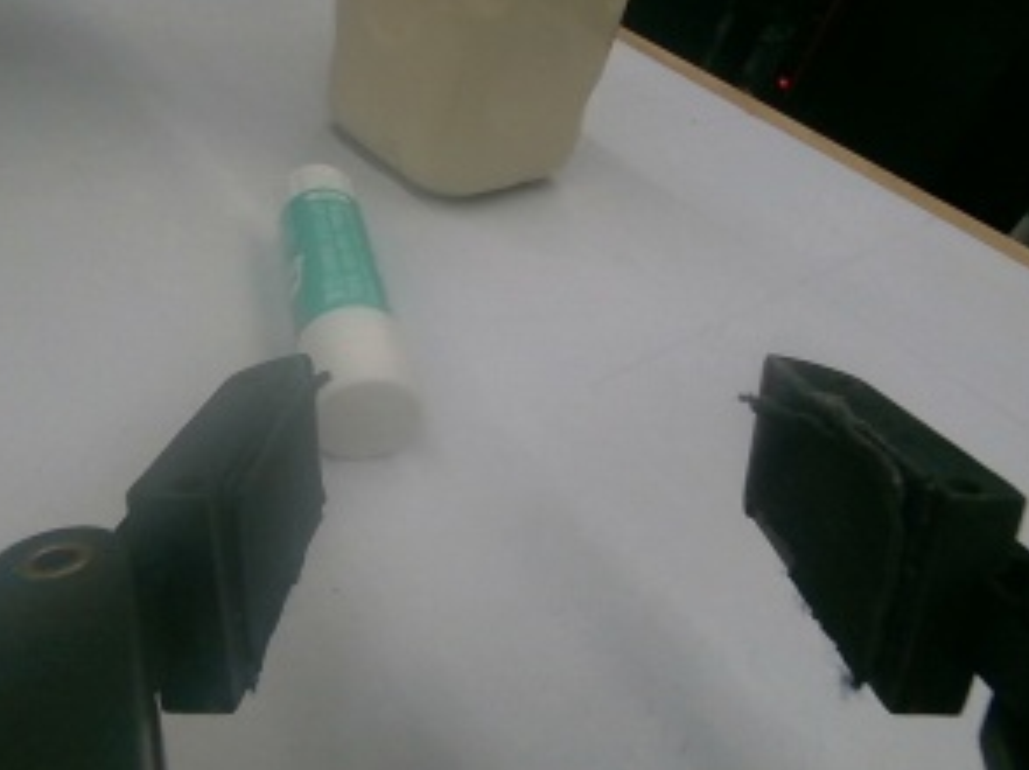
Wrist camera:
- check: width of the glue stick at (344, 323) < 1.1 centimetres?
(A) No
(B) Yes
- (A)
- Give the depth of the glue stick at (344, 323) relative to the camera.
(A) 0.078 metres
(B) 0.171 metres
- (B)
